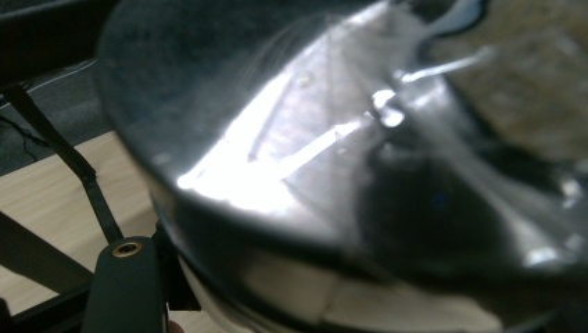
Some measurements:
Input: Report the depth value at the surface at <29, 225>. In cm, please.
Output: 28.6 cm
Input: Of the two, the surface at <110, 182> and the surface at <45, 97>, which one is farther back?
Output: The surface at <45, 97>
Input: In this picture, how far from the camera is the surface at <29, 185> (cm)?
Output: 31.9 cm
